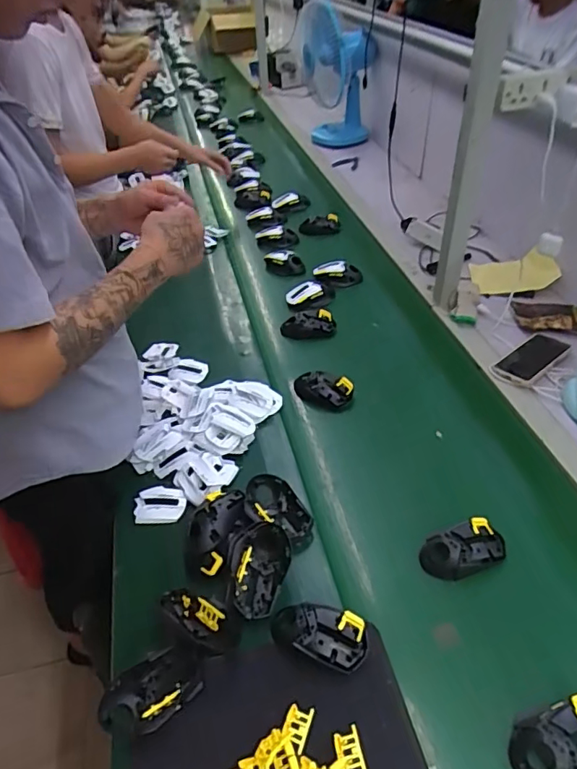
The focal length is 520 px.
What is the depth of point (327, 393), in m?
0.969
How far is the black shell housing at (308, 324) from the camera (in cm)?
115.3
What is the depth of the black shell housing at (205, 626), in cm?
66.2
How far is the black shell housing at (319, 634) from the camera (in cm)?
63.4
